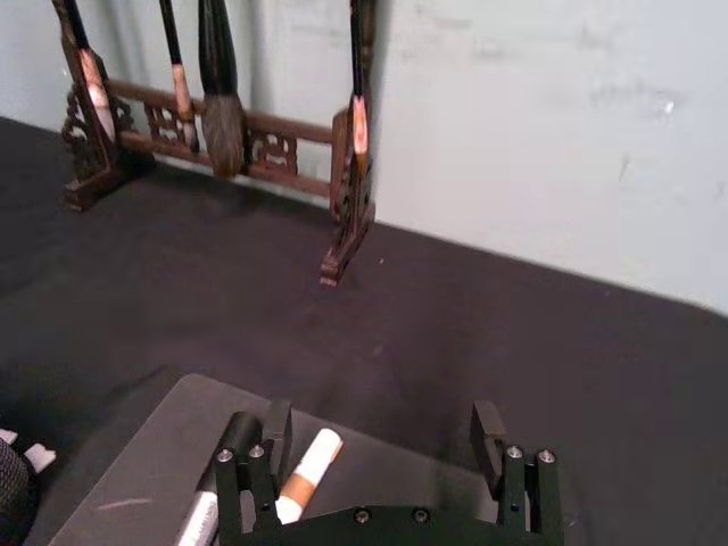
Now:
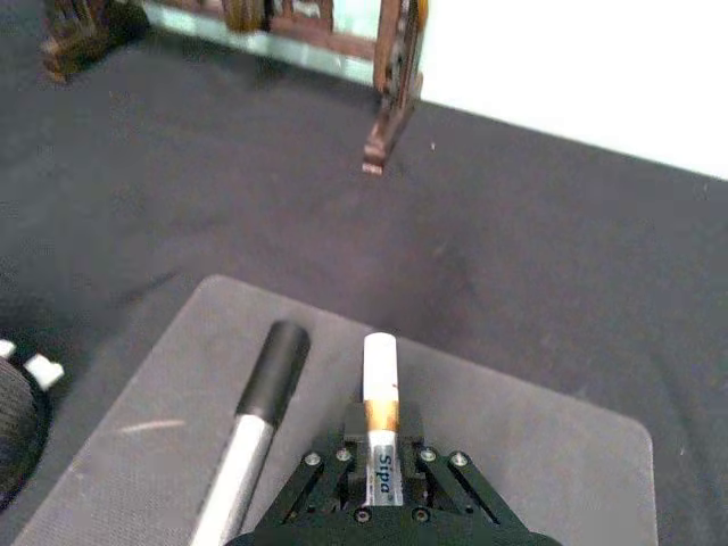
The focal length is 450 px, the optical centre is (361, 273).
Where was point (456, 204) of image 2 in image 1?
[396, 311]
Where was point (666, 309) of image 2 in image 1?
[567, 399]
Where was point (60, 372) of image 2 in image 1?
[53, 458]
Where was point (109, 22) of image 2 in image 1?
[123, 164]
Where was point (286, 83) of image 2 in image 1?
[262, 211]
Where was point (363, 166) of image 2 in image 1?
[320, 280]
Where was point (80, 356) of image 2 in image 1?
[71, 444]
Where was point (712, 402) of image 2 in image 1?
[601, 479]
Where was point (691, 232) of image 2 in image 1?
[593, 332]
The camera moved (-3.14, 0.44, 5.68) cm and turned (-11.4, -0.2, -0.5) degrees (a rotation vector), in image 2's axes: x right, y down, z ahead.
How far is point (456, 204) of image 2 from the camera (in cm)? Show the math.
Match in image 1: (396, 311)
Lens distortion: small
With the camera's turn undone = (396, 311) rotated by (11.4, 0.2, 0.5) degrees = (398, 221)
Disparity in x = 398 - 456 = -58 px
Pixels from centre = 398 - 361 = 37 px
Depth = (focal length * move right - pixels from centre * move ahead) / disparity = (450 * (-3.14) - 37 * 5.68) / (-58) = (-1413 - 210.16) / (-58) = -1623.16 / (-58) = 28.0 cm
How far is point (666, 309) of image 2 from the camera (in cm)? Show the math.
Match in image 1: (567, 399)
Lens distortion: small
With the camera's turn undone = (567, 399) rotated by (11.4, 0.2, 0.5) degrees = (561, 308)
Disparity in x = 561 - 666 = -105 px
Pixels from centre = 561 - 361 = 200 px
Depth = (focal length * move right - pixels from centre * move ahead) / disparity = (450 * (-3.14) - 200 * 5.68) / (-105) = (-1413 - 1136) / (-105) = -2549 / (-105) = 24.3 cm
